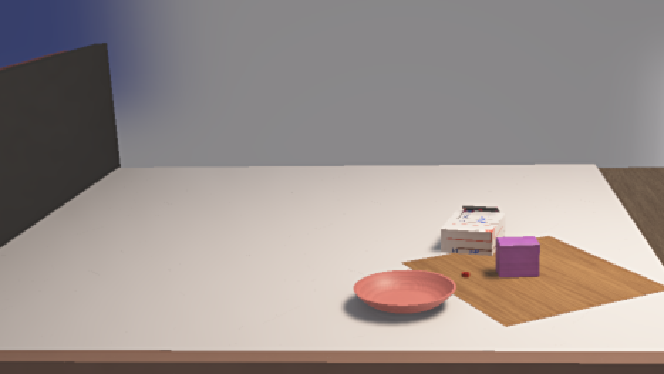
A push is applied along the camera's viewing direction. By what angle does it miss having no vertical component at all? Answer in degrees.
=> 14
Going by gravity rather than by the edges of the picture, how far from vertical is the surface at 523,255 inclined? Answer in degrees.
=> 0
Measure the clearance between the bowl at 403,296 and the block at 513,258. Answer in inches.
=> 3.3
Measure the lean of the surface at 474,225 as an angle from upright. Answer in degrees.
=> 88
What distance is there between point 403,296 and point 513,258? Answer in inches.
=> 6.1
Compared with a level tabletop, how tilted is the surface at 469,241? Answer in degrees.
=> 90
